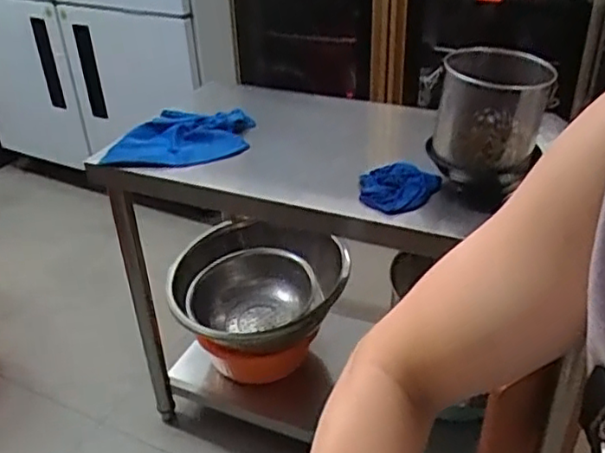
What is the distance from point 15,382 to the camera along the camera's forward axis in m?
1.834

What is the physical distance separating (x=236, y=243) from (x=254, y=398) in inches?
15.96

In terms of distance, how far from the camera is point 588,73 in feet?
6.702

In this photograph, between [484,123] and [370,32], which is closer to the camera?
[484,123]

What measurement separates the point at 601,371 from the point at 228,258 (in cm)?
141.1

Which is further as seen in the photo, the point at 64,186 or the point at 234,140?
the point at 64,186

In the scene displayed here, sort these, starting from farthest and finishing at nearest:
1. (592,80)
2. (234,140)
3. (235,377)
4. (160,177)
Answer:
(592,80), (235,377), (234,140), (160,177)

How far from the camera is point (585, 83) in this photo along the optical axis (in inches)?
80.77

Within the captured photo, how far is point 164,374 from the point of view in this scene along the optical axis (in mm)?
1671

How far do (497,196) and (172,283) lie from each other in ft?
2.892

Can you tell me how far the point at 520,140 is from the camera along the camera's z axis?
105.9cm

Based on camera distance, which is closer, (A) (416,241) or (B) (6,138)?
(A) (416,241)

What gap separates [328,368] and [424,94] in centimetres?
115.5

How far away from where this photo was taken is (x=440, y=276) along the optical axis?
15.55 inches

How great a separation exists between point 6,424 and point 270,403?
854mm

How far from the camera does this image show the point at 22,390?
6.113 feet

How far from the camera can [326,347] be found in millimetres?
1647

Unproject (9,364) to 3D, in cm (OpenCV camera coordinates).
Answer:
(-85.8, 40.4, 183.9)

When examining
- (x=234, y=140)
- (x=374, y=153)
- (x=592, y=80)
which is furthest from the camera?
(x=592, y=80)

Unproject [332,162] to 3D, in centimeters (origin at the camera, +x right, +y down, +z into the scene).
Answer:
(7.9, -16.6, 165.4)

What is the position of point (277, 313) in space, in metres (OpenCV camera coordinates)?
(-0.066, 0.228, 1.651)

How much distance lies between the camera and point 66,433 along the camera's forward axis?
5.487 feet

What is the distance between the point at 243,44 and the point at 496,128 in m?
1.847
